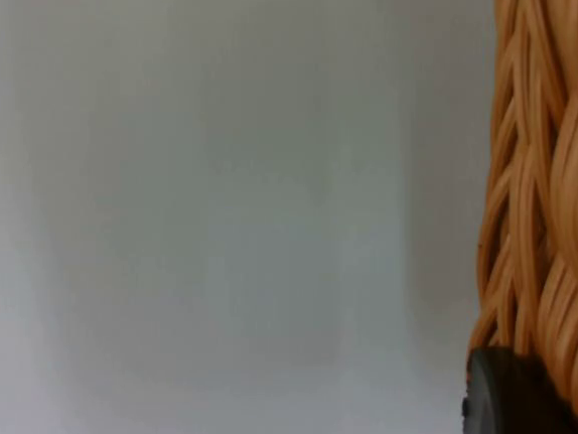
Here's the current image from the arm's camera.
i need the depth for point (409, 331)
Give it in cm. The distance between the lens and point (409, 331) is 26.9cm.
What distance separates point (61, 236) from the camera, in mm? The camera sees point (61, 236) at a depth of 212mm.
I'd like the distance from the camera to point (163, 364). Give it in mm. Point (163, 364) sits 232mm from the camera.
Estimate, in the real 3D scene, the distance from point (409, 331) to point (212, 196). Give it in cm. From point (409, 331) to point (212, 196) it is 10.7cm.
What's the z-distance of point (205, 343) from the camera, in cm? Along the camera's viewing axis, point (205, 343) is 23.7cm out.
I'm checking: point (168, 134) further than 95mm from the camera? yes
